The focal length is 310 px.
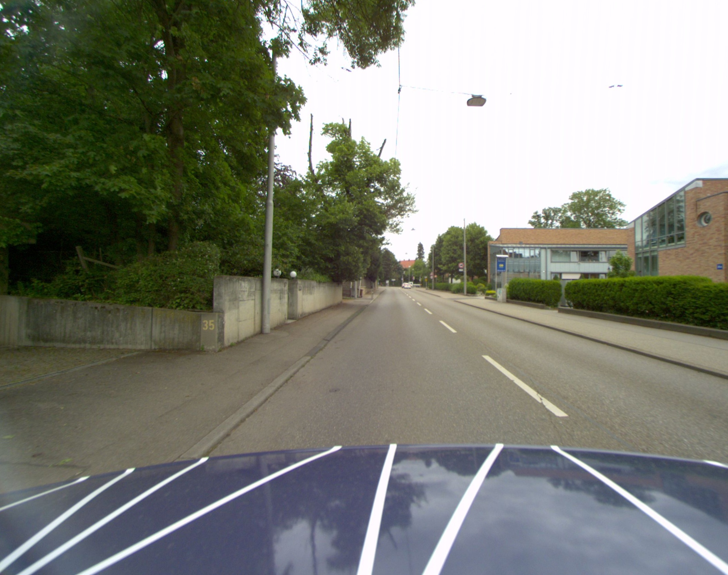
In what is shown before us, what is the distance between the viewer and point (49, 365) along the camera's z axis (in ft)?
21.5

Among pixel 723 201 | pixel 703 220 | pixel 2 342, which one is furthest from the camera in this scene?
pixel 703 220

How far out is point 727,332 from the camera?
298 inches

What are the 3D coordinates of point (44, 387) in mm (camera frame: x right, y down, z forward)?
(-4805, 1519, 5293)

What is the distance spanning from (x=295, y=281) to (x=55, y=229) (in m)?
7.84

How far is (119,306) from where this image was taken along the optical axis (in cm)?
734

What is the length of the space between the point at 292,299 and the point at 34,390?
8031 mm

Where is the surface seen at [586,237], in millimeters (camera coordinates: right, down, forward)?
(32749, -7314, 42887)

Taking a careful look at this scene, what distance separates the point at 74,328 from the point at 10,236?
2327mm

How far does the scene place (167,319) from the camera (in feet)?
23.3

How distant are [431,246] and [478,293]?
34.4 metres

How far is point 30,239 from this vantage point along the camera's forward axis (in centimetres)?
778

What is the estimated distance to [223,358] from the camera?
710cm

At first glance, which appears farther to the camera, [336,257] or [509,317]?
[336,257]

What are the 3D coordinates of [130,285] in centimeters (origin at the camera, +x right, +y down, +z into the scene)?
(-484, -4, 714)

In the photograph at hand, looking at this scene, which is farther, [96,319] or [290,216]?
[290,216]

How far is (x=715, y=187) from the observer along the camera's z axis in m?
17.5

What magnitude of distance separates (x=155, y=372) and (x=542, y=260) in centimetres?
4294

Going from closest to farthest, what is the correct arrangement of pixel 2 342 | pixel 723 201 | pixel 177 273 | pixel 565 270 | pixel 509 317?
pixel 177 273, pixel 2 342, pixel 509 317, pixel 723 201, pixel 565 270

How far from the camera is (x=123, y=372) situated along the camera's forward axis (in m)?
5.96

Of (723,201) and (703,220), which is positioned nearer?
(723,201)

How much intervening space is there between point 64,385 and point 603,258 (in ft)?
164

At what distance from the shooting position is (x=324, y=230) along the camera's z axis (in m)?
18.1
